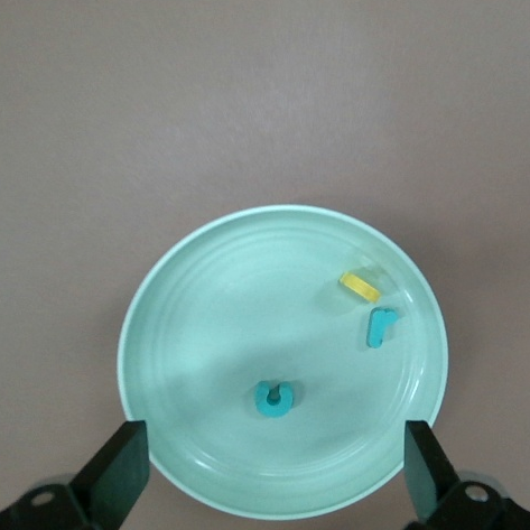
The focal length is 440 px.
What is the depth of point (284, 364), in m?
0.28
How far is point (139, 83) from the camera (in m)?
0.25
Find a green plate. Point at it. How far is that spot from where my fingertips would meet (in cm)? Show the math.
Where the fingertips would meet: at (277, 430), depth ≈ 16.4 cm
Green plate: at (245, 306), depth ≈ 27.4 cm
Forward = object depth − fingertip depth = 27.4 − 16.4 = 11.0 cm
Right of the fingertips ≈ -2.7 cm
Down from the fingertips ≈ -3.7 cm
Total distance = √(forward² + right² + down²) = √(11.0² + (-2.7)² + (-3.7)²) = 11.9 cm
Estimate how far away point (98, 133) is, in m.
0.26
